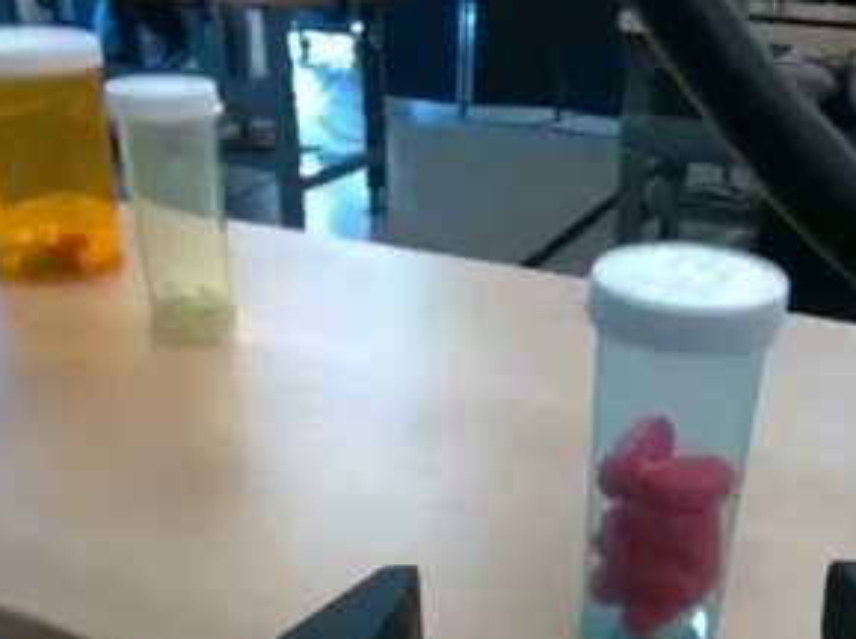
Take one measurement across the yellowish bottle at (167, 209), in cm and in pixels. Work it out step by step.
Physical size ≈ 2.2 cm
Edge pixels: (135, 211), (224, 206)
Apparent size = √((224 − 135)² + (211 − 206)²) = 89 px
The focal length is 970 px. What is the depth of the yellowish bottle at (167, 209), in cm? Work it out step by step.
Distance = focal length × physical size / apparent size = 970 × 2.2 / 89 = 24.0 cm
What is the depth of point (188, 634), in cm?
15.6
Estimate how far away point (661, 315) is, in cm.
12.0
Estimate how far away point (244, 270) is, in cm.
30.4
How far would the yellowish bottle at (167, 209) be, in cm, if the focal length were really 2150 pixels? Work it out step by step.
Distance = focal length × physical size / apparent size = 2150 × 2.2 / 89 = 53.1 cm
